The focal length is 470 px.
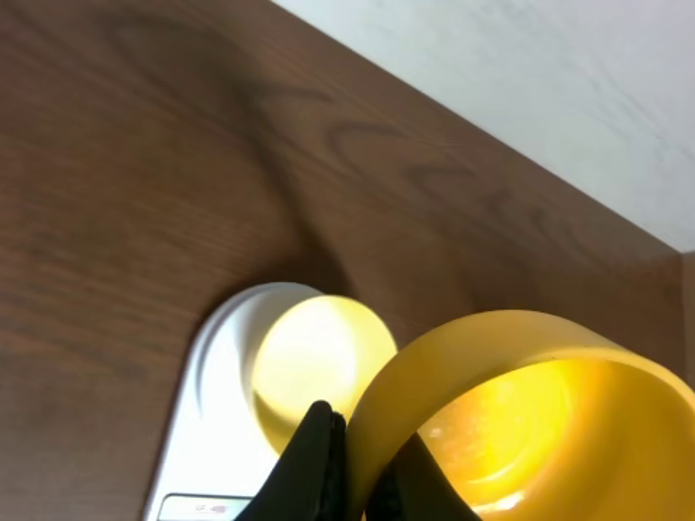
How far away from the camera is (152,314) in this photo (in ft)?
1.109

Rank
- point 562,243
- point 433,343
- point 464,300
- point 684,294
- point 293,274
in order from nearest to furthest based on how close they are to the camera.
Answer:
1. point 433,343
2. point 293,274
3. point 464,300
4. point 562,243
5. point 684,294

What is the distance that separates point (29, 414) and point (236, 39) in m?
0.326

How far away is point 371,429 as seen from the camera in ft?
0.255

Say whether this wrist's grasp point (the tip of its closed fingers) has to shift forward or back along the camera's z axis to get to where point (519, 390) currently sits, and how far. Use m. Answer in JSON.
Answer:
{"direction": "forward", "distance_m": 0.019}

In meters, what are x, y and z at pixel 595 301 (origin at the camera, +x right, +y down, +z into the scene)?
(0.371, 0.062, 0.693)

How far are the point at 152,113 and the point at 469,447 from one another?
34.0 centimetres

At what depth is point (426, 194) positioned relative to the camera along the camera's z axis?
51.7 centimetres

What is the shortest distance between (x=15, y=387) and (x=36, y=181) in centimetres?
13.1

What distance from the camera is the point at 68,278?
1.022ft

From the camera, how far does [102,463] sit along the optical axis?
0.307m

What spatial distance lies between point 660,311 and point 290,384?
0.765 metres

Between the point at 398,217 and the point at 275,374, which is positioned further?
the point at 398,217

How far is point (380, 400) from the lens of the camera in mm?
83

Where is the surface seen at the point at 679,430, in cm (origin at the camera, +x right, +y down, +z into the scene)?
(6.9, 3.6, 9.6)

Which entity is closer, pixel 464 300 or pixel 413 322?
pixel 413 322

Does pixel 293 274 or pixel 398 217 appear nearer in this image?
pixel 293 274

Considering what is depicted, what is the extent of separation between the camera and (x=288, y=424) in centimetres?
34.1

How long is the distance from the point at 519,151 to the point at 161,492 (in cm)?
56.7

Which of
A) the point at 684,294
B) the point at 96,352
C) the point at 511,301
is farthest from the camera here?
the point at 684,294

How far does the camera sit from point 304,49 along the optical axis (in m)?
0.449

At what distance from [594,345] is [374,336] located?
0.278 m

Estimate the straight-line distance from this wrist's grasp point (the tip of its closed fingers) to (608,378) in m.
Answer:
0.058

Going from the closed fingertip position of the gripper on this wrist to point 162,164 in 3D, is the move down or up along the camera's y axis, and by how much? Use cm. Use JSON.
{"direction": "up", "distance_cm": 10.7}

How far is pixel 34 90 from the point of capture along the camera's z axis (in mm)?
316

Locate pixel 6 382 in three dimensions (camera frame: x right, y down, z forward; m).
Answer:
(-0.206, 0.074, 0.285)

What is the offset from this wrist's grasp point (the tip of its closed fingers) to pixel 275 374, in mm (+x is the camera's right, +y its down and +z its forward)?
(-52, 48, 245)
